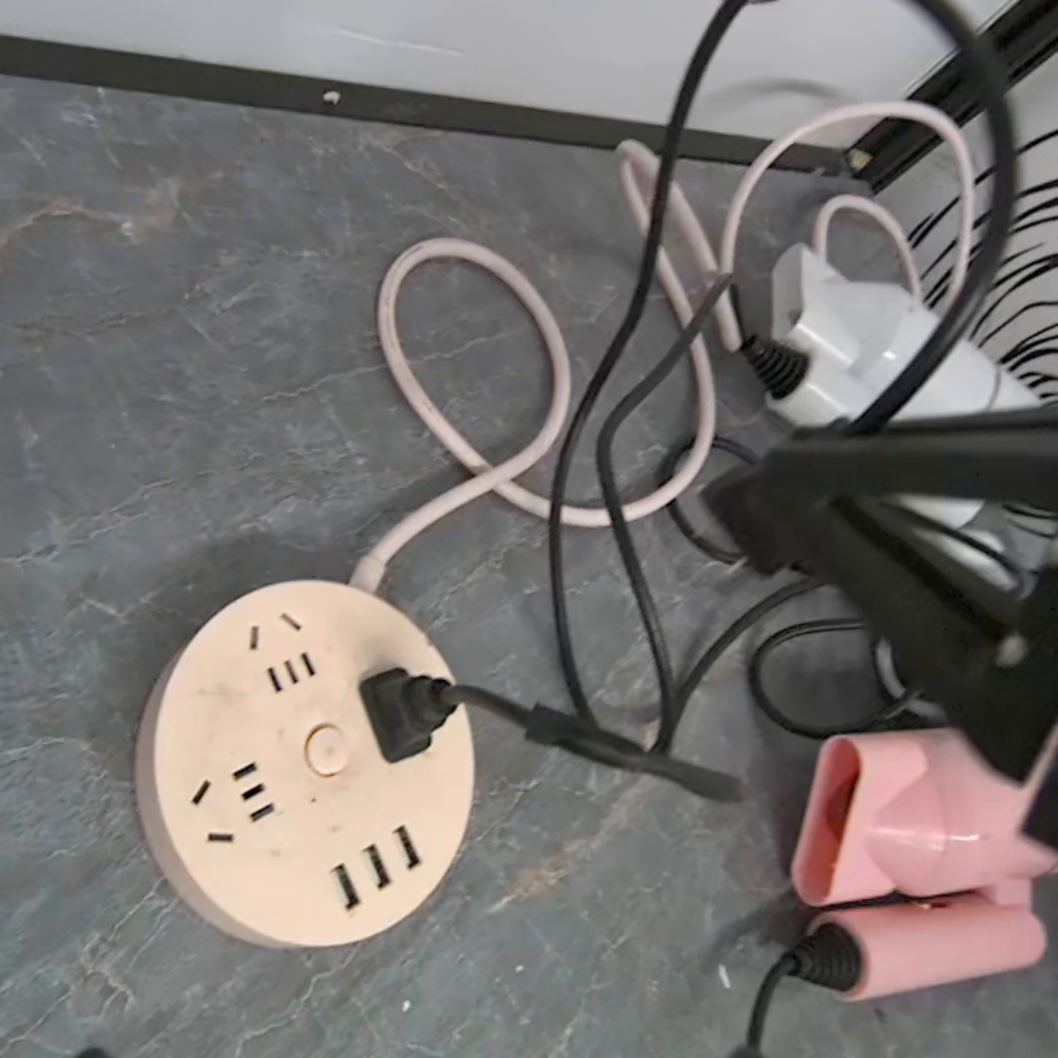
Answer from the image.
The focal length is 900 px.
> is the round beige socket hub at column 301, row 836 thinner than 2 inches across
no
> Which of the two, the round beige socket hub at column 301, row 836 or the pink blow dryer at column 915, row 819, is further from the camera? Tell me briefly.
The pink blow dryer, I'd say.
